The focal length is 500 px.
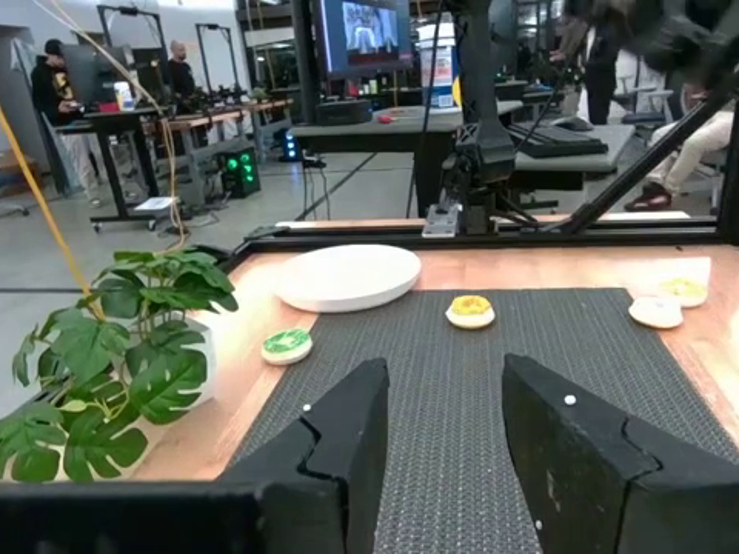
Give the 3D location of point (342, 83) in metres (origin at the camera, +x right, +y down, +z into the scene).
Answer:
(-0.067, -0.490, 1.273)

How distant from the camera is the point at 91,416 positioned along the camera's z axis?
341 millimetres

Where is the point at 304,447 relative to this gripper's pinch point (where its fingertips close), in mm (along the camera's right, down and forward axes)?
(-24, 2, -43)

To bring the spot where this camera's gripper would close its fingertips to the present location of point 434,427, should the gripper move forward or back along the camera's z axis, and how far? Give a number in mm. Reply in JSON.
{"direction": "forward", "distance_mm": 274}

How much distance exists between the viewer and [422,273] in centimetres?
68.1

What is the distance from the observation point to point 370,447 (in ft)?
0.259

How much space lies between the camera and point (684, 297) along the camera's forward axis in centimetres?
53.9

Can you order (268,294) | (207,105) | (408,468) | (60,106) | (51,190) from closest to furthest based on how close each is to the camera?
1. (408,468)
2. (268,294)
3. (60,106)
4. (207,105)
5. (51,190)

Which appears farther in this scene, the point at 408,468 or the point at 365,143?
the point at 365,143

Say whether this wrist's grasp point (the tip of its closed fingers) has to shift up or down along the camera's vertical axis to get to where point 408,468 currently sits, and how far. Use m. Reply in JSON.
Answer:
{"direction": "down", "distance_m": 0.113}

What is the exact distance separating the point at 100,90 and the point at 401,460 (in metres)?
4.755

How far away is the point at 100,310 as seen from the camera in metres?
0.381

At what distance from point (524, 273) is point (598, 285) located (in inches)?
3.72

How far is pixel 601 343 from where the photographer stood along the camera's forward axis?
0.469 metres

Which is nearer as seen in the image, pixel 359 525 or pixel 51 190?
pixel 359 525

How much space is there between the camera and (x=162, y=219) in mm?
4414

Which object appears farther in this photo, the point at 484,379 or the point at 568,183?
the point at 568,183

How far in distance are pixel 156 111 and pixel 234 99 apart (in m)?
1.137

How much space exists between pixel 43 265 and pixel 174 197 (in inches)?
43.60

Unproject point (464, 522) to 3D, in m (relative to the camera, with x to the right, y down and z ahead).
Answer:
(0.058, 0.149, 0.297)

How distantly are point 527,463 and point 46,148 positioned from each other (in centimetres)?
612.4

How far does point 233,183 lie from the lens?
17.179 feet

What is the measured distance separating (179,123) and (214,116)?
42.0cm

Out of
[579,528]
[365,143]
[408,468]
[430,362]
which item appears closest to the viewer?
[579,528]

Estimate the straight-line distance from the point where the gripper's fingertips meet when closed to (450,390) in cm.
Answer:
32.9

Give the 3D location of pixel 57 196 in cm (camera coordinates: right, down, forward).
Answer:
(-336.4, -87.3, 553.1)

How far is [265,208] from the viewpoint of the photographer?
4.722 m
